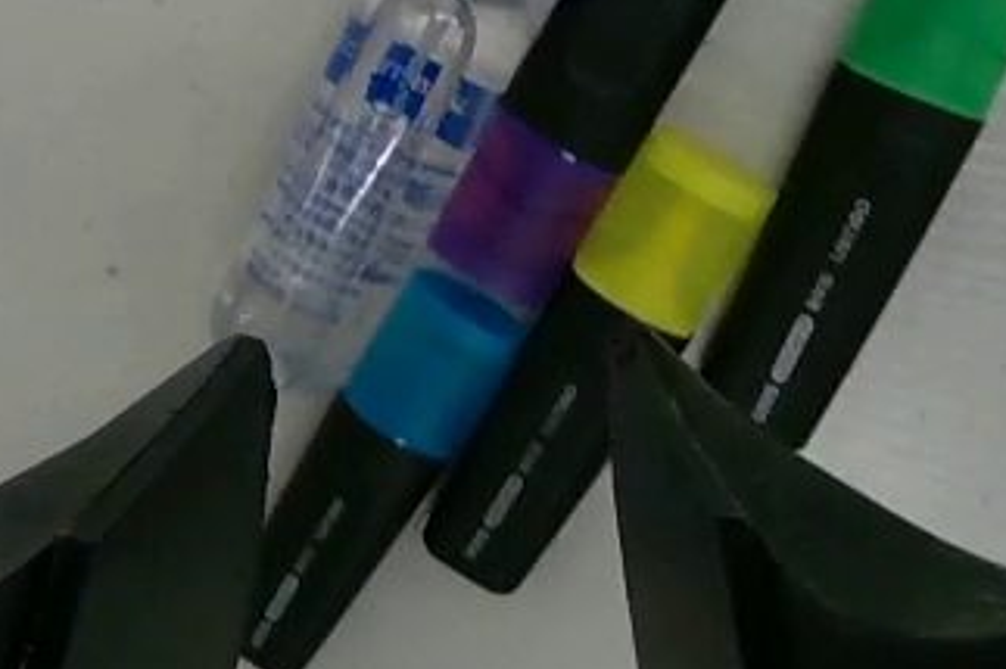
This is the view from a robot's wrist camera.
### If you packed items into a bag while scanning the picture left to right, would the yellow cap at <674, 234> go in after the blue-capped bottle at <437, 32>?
yes

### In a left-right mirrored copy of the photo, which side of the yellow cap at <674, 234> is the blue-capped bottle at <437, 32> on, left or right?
right

